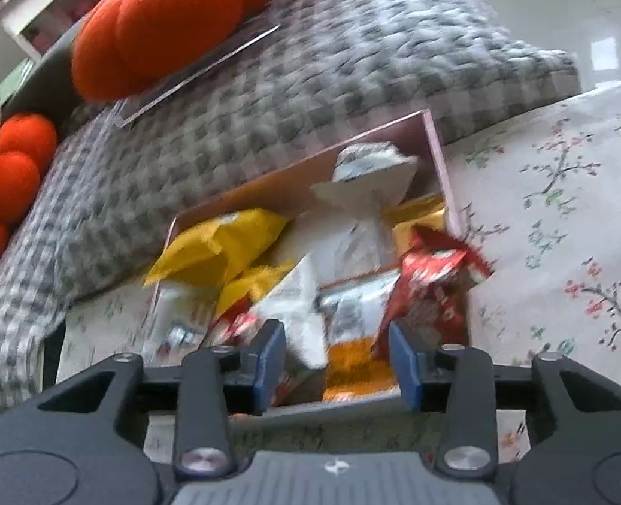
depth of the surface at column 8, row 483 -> 46 millimeters
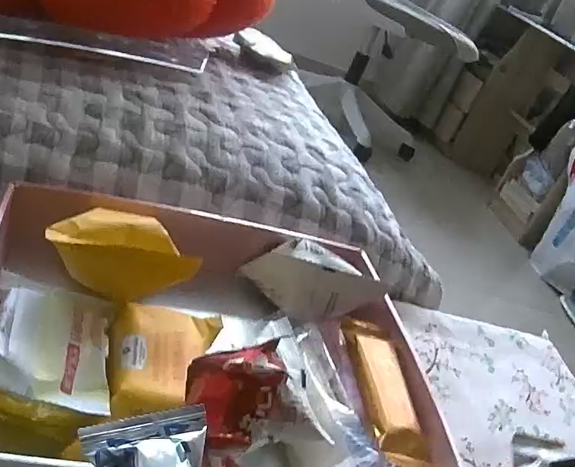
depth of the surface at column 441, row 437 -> 294 millimeters
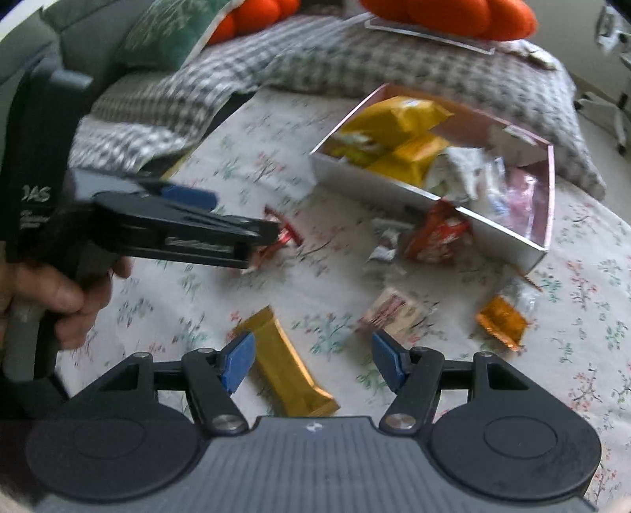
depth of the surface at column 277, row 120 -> 397 millimeters
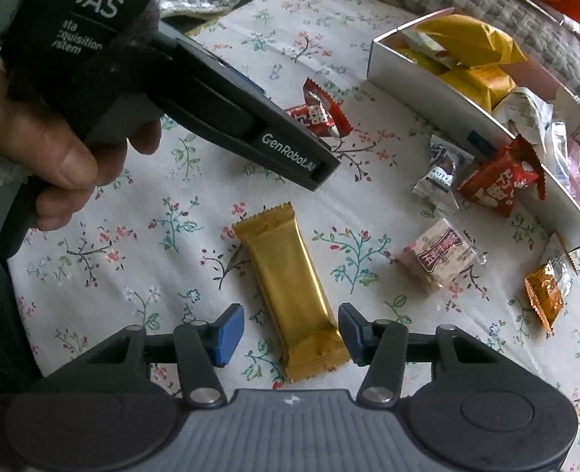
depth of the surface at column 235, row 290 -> 178 millimeters
